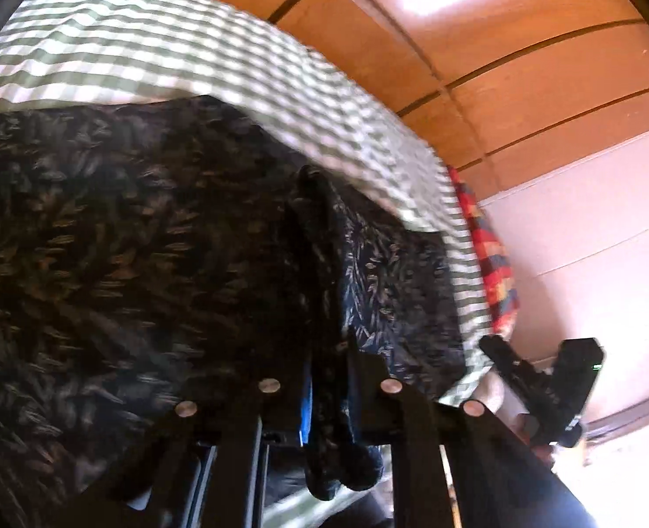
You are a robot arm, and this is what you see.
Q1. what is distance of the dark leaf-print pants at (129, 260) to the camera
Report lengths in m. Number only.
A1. 0.101

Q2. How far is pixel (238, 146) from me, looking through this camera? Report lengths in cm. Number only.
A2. 16.4

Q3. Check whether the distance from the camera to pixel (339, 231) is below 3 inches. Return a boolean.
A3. False

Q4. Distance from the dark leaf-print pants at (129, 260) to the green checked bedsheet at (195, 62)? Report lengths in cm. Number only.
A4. 17.7

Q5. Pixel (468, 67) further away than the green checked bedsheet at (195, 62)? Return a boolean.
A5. True

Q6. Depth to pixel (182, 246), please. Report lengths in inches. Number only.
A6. 4.8

